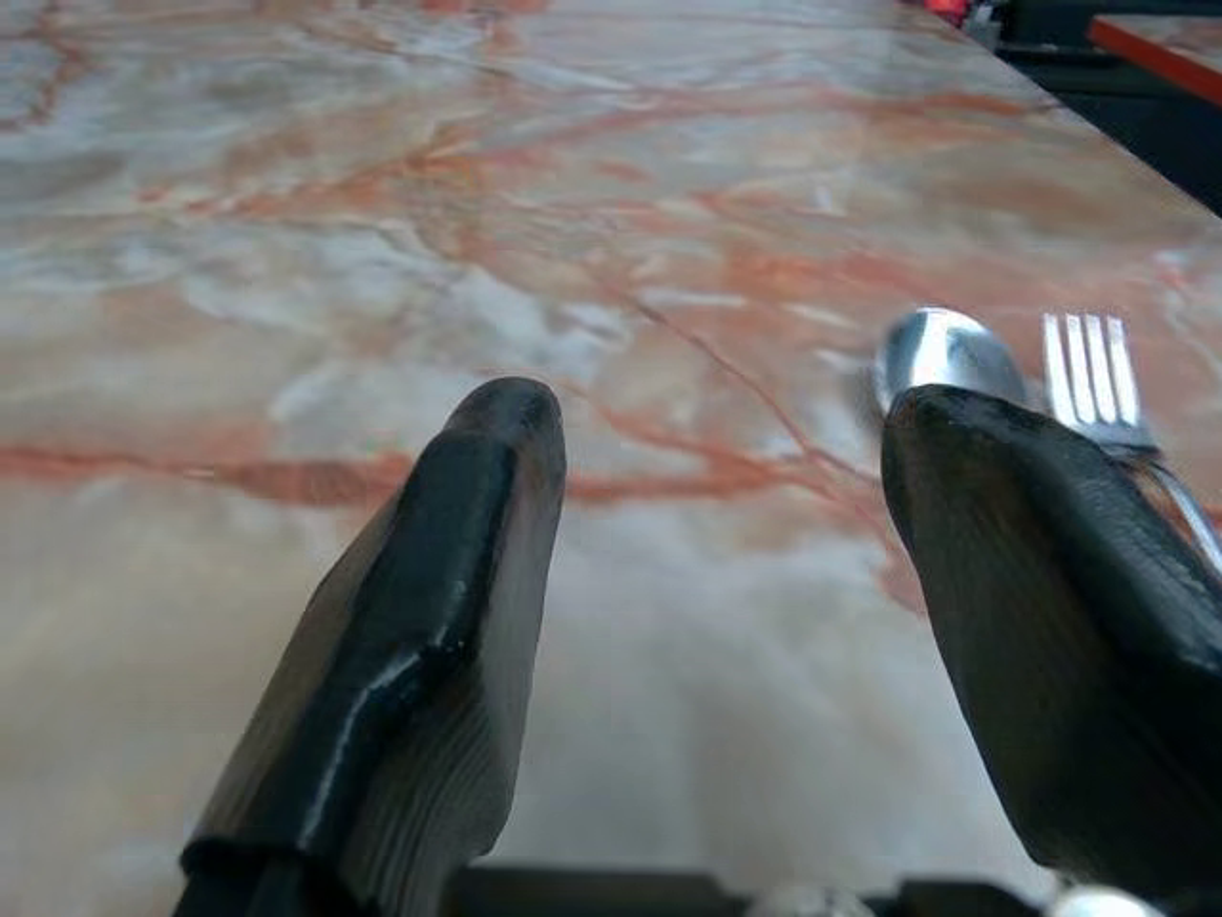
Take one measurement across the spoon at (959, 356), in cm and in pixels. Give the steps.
Real size: about 3.3 cm
Endpoints: (876, 362), (1011, 353)
Size in the image = sqrt((1011 - 876)^2 + (362 - 353)^2) = 135 px
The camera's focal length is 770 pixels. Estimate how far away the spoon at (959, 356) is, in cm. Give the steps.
Distance from the camera = focal length * real size / size in the image = 770 * 3.3 / 135 = 18.8 cm
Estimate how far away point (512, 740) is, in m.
0.07
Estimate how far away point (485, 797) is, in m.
0.07
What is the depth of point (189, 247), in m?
0.25
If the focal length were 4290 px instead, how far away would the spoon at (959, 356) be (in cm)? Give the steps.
Distance from the camera = focal length * real size / size in the image = 4290 * 3.3 / 135 = 104.9 cm
